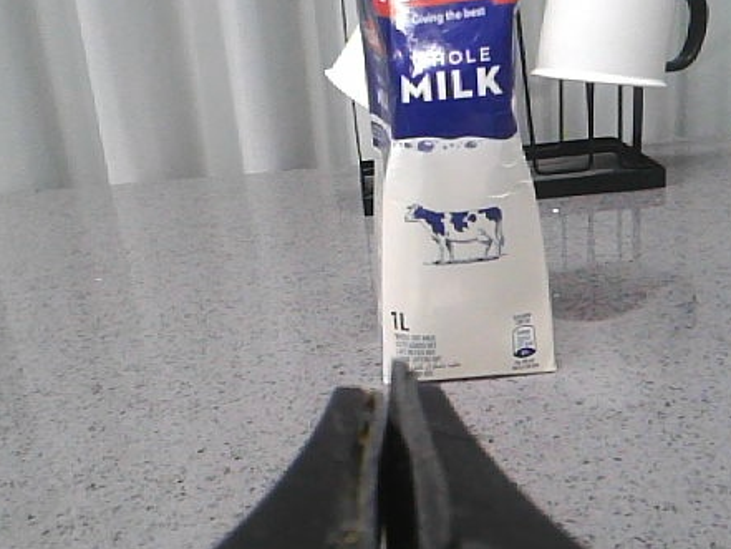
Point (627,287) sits 438 mm from the camera.
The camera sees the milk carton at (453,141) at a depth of 303 mm.
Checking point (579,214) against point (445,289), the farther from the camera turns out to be point (579,214).
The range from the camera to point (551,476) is 287 mm.
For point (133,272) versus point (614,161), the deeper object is point (614,161).
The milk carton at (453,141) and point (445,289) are 63 mm apart.
